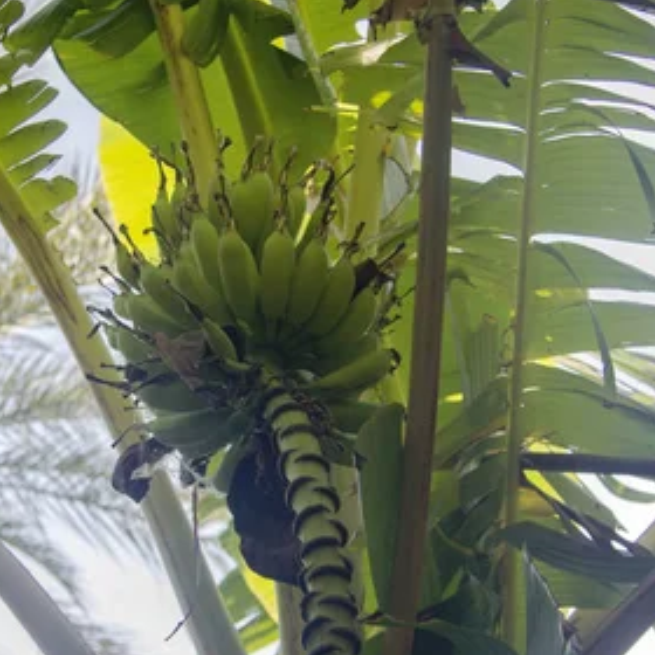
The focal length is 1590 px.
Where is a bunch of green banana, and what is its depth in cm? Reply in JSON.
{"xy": [244, 305], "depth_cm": 182.6}
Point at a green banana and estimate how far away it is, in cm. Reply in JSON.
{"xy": [239, 277], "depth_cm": 181.3}
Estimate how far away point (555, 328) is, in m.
2.50
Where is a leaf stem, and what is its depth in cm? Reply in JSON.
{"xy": [513, 447], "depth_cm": 204.4}
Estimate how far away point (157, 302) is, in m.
1.87
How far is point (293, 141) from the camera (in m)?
2.27
